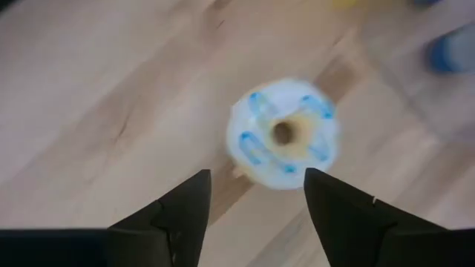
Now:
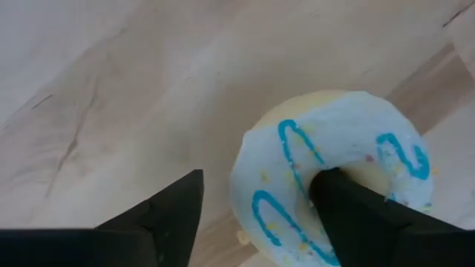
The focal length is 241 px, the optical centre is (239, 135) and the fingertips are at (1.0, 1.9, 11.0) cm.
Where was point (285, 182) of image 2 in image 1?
[258, 125]
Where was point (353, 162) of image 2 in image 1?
[293, 112]
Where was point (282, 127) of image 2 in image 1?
[252, 96]
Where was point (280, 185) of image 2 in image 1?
[255, 127]
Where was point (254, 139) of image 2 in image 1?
[238, 104]
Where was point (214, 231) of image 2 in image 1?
[219, 178]
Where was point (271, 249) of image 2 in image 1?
[255, 168]
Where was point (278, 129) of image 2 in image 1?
[250, 97]
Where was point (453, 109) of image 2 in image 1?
[348, 90]
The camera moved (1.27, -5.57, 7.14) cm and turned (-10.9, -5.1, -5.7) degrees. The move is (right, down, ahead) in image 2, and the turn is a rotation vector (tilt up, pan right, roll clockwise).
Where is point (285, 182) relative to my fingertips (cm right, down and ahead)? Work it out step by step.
Match in image 1: (258, 125)
Lens distortion: small
With the camera's turn undone = (258, 125) rotated by (10.9, 5.1, 5.7) degrees = (284, 81)
Disparity in y = 81 - 182 = -101 px
Pixels from centre = 81 - 135 = -54 px
Depth = (focal length × move down - pixels from centre × move ahead) / disparity = (241 × (-5.57) - (-54) × 7.14) / (-101) = (-1342.37 - (-385.56)) / (-101) = -956.81 / (-101) = 9.5 cm
Right of the camera = (x - centre x) × depth / focal length = (285 - 239) × 9.5 / 241 = 1.8 cm
Down from the camera = (y - centre y) × depth / focal length = (182 - 135) × 9.5 / 241 = 1.9 cm
From the fingertips = (right, down, depth) - fingertips = (1.8, 1.9, 9.5) - (1.0, 1.9, 11.0) = (0.8, 0.0, -1.5) cm
Would the fingertips close on that exact spot? yes
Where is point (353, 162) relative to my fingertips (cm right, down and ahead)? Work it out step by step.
Match in image 1: (293, 112)
Lens distortion: small
With the camera's turn undone = (293, 112) rotated by (10.9, 5.1, 5.7) degrees = (323, 70)
Disparity in y = 70 - 162 = -92 px
Pixels from centre = 70 - 135 = -65 px
Depth = (focal length × move down - pixels from centre × move ahead) / disparity = (241 × (-5.57) - (-65) × 7.14) / (-92) = (-1342.37 - (-464.1)) / (-92) = -878.27 / (-92) = 9.5 cm
Right of the camera = (x - centre x) × depth / focal length = (353 - 239) × 9.5 / 241 = 4.5 cm
Down from the camera = (y - centre y) × depth / focal length = (162 - 135) × 9.5 / 241 = 1.1 cm
From the fingertips = (right, down, depth) - fingertips = (4.5, 1.1, 9.5) - (1.0, 1.9, 11.0) = (3.5, -0.8, -1.5) cm
Would the fingertips close on that exact spot? maybe
